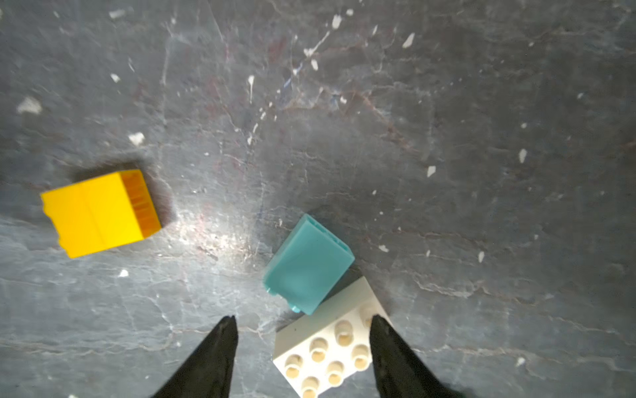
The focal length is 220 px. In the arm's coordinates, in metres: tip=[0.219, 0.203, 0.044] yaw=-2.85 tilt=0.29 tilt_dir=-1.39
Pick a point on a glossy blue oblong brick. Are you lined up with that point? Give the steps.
Glossy blue oblong brick: pixel (312, 260)
Going straight down, the gripper lands at: (306, 296)
Offset right in the image: about 0.003 m
Offset up in the image: about 0.019 m
Image right, in the arm's axes = (cos(yaw), sin(yaw)) = (cos(-2.85), sin(-2.85)) = (-0.958, -0.287)
Image up, in the arm's axes = (-sin(yaw), cos(yaw)) = (0.287, -0.958)
Move = offset right * image right + offset up * image up = 0.003 * (-0.958, -0.287) + 0.019 * (0.287, -0.958) = (0.003, -0.019) m
Goal = tip + move = (0.219, 0.203) + (0.003, -0.019) = (0.222, 0.184) m
Distance to move = sqrt(0.003^2 + (-0.019)^2) = 0.019 m
Lined up (within 0.02 m)? 0.019 < 0.02, so yes
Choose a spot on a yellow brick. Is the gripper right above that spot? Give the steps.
Yellow brick: pixel (102, 214)
Going straight down, the gripper lands at: (306, 296)
Offset right in the image: about -0.096 m
Offset up in the image: about 0.041 m
Image right, in the arm's axes = (cos(yaw), sin(yaw)) = (cos(-2.85), sin(-2.85)) = (-0.958, -0.287)
Image up, in the arm's axes = (-sin(yaw), cos(yaw)) = (0.287, -0.958)
Move = offset right * image right + offset up * image up = -0.096 * (-0.958, -0.287) + 0.041 * (0.287, -0.958) = (0.104, -0.012) m
Goal = tip + move = (0.219, 0.203) + (0.104, -0.012) = (0.323, 0.191) m
Distance to move = sqrt(0.104^2 + (-0.012)^2) = 0.105 m
Lined up (within 0.02 m)? 0.105 >= 0.02, so no
